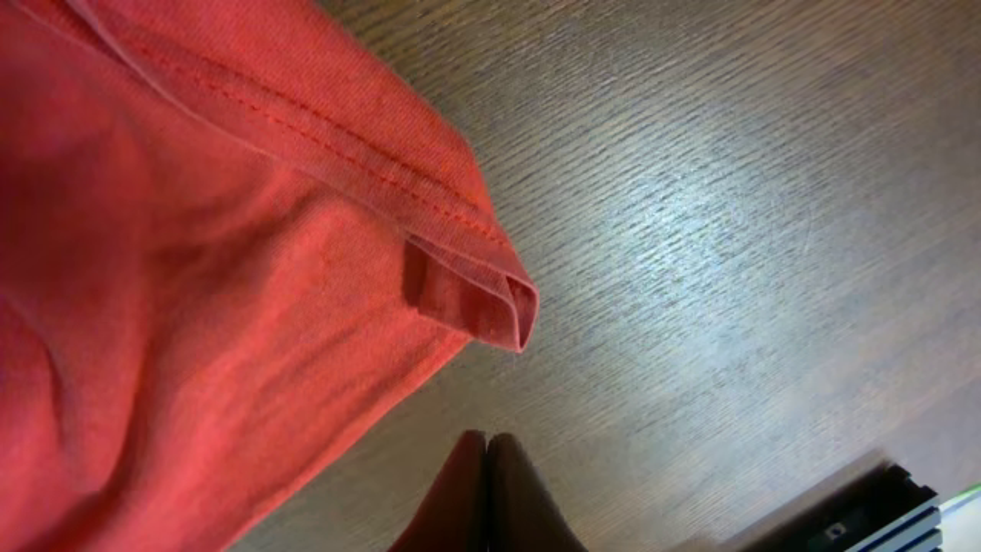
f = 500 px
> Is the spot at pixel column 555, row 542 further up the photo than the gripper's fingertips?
no
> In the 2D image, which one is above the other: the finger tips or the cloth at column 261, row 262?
the cloth at column 261, row 262
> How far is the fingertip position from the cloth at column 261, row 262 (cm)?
8.4 cm
